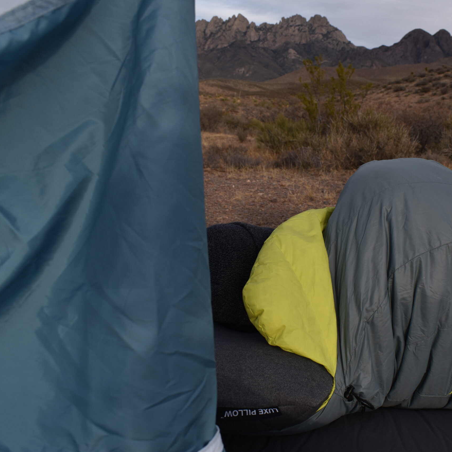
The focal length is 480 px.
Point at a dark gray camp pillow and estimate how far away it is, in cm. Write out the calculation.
Pixel: (263, 383)
Endpoints: (217, 365), (319, 406)
Size in the image = sqrt((319 - 217)^2 + (406 - 365)^2) = 110 px
True size: about 22.0 cm
Distance from the camera = focal length * true size / size in the image = 480 * 22.0 / 110 = 96.0 cm
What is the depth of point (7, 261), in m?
0.714
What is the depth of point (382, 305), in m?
0.989
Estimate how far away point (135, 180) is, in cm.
73.5
